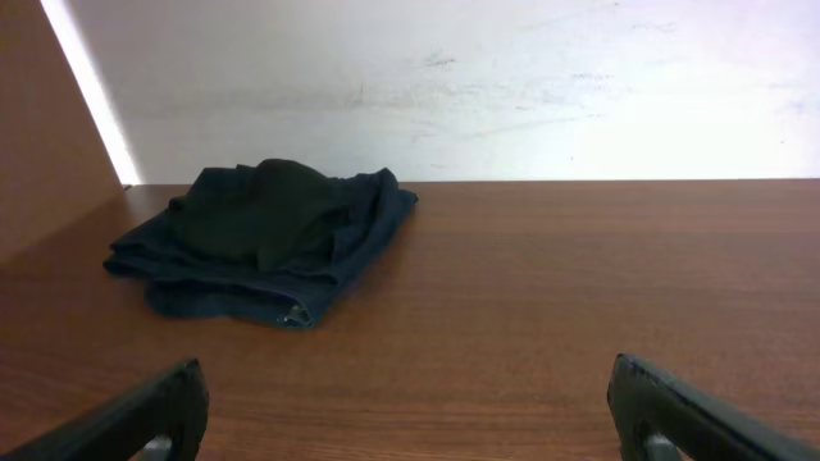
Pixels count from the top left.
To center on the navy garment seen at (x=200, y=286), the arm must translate left.
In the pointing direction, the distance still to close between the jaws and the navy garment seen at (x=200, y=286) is 254 millimeters.
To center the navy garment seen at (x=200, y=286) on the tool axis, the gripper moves 197 millimeters to the left and 143 millimeters down.
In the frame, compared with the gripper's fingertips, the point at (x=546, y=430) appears lower.
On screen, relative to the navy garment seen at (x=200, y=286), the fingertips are lower.
